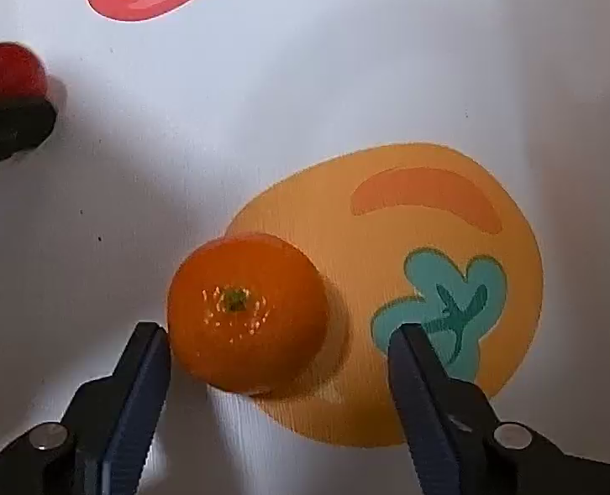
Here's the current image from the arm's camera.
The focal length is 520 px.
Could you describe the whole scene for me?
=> A shiny orange citrus fruit with a green stem spot rests on a white surface, partly over a printed orange fruit with teal leaves. Two dark gripper fingers come in from the bottom, and a red rounded object with something black beside it is partly visible at the left edge. Part of another printed shape, in red and pink, shows at the top.
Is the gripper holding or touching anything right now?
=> It doesn't appear to be holding anything, as its fingers are spread open.
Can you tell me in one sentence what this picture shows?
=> A small orange citrus fruit sits on a white surface printed with cartoon fruit, with two dark gripper fingers reaching in from the bottom.
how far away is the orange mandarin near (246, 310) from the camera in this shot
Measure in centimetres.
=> 10.5 centimeters
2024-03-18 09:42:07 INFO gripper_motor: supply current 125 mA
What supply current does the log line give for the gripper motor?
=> The log gives a supply current of 125 mA.
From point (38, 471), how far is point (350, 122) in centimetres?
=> 12.7 centimeters
